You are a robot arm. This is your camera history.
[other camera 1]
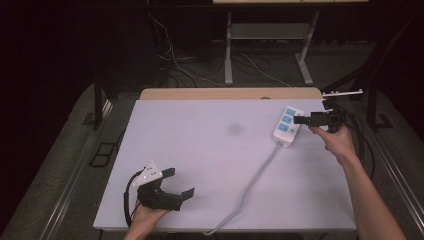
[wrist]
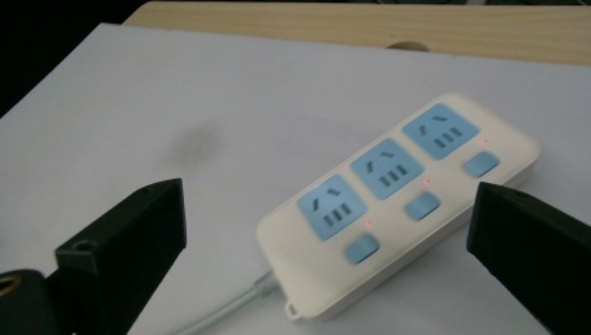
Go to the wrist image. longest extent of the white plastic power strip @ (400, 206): 164 mm
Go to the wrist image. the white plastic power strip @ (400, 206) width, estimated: 73 mm
